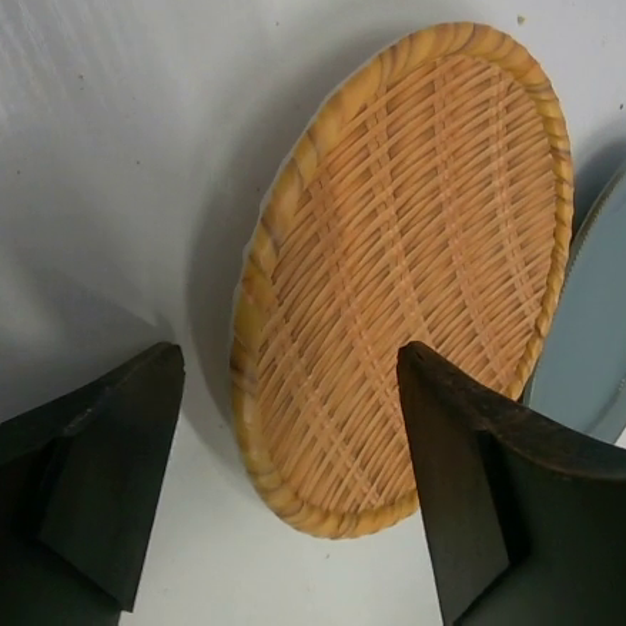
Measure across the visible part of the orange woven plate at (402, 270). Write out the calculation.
Actual size ≈ 16.9 cm
Edge pixels: (313, 536), (488, 26)
Apparent size = √((488 − 313)² + (536 − 26)²) = 539 px
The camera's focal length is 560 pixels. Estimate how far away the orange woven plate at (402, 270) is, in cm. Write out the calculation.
Distance = focal length × actual size ÷ apparent size = 560 × 16.9 ÷ 539 = 17.6 cm
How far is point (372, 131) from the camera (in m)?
0.16
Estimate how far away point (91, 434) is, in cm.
9.6
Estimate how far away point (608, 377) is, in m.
0.38
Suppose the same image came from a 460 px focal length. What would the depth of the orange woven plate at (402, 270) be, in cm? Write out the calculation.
Distance = focal length × actual size ÷ apparent size = 460 × 16.9 ÷ 539 = 14.4 cm
